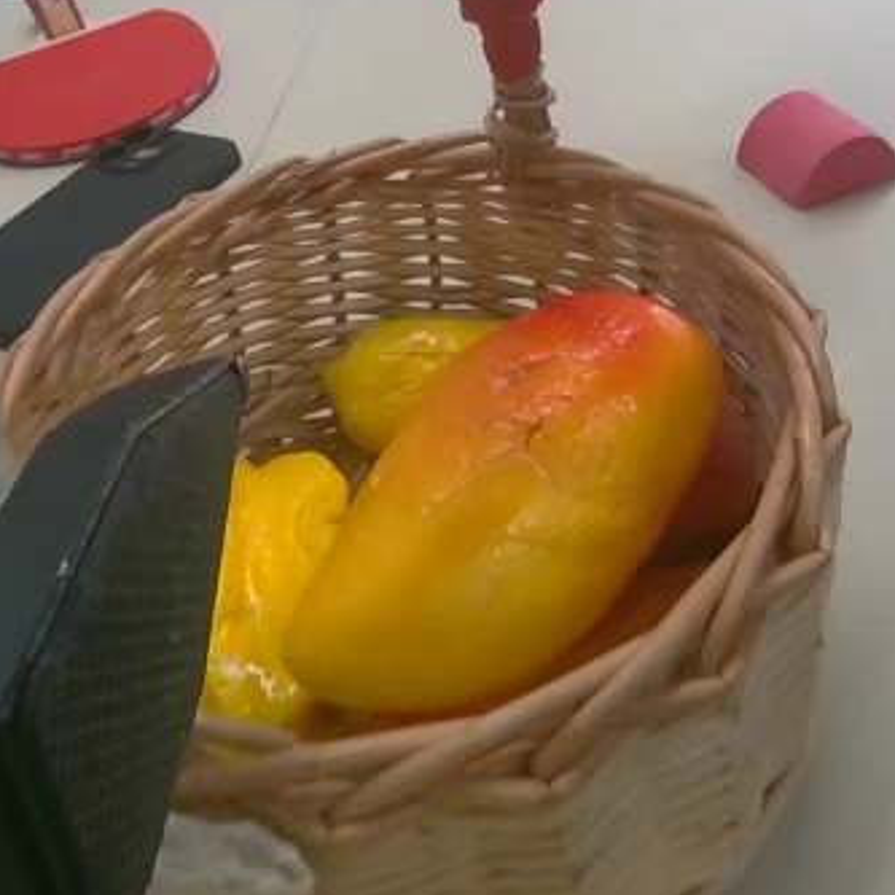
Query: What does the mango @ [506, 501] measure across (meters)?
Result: approx. 0.062 m
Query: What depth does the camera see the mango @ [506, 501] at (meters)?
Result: approx. 0.219 m
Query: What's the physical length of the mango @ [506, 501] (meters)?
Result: approx. 0.113 m
